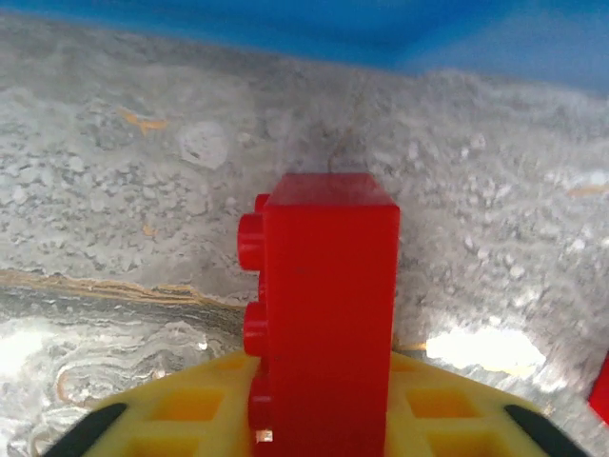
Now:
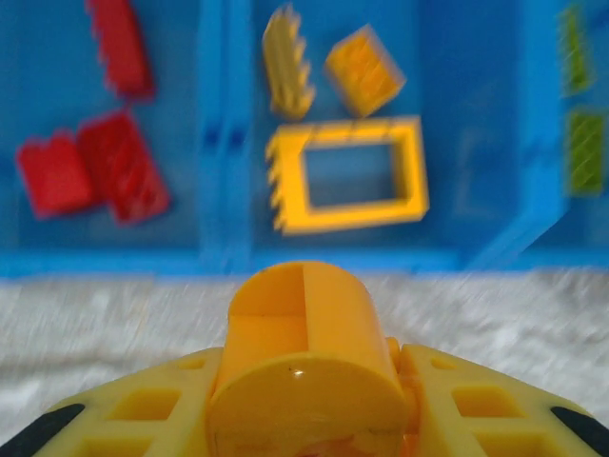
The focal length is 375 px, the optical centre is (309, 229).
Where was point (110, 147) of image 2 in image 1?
out of view
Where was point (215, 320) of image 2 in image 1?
[527, 264]
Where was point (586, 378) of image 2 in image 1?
out of view
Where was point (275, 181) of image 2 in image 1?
out of view
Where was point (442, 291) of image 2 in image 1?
out of view
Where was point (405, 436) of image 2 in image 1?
on the gripper
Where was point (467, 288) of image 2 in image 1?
out of view
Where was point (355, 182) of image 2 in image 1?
out of view
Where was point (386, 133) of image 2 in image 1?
out of view
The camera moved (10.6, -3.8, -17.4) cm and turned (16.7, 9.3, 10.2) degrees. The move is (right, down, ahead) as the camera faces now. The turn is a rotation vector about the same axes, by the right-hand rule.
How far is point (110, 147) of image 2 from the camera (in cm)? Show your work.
In image 1: out of view, so can't triangulate
Estimated depth ≈ 23.4 cm
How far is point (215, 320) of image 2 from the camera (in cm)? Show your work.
In image 1: (527, 264)
Lens distortion: small
Corrected for the turn = (527, 264) rotated by (-16.7, -9.3, -10.2) degrees = (473, 338)
Parallax in x = 473 − 215 = 258 px
Pixels from centre = 473 − 309 = 164 px
Depth = (focal length × move right − pixels from centre × move ahead) / parallax = (375 × 10.6 − 164 × (-17.4)) / 258 = (3975 − (-2853.6)) / 258 = 6828.6 / 258 = 26.5 cm
